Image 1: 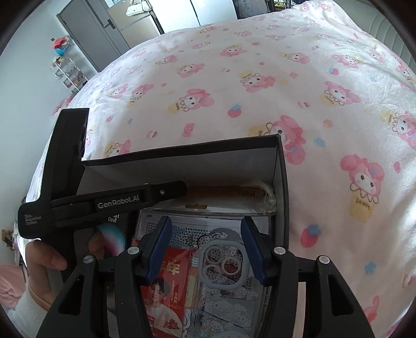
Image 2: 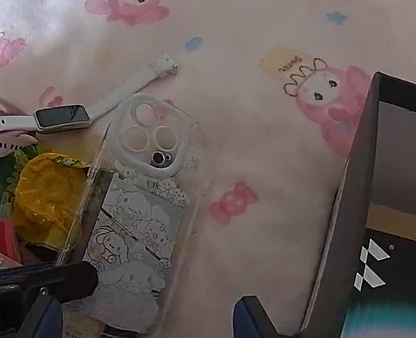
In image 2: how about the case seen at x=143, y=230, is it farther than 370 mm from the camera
nope

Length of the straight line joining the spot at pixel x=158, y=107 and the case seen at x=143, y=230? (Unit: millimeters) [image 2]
around 103 mm

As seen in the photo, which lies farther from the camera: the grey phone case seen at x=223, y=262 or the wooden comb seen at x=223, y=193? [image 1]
the wooden comb

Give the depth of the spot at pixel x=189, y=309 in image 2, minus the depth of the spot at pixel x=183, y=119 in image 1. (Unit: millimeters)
-100 mm

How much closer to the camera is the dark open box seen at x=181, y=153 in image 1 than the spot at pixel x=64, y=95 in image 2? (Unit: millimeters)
131 mm

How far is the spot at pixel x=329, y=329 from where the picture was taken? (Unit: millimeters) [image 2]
around 108 mm

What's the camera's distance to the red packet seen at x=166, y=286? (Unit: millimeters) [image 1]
around 150 mm

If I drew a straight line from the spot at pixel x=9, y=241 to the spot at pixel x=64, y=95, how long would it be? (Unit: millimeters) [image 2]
around 138 mm

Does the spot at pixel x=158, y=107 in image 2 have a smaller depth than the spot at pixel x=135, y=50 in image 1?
yep

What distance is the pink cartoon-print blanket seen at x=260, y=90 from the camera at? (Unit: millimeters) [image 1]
around 284 mm

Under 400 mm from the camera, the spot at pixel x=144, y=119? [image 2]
yep

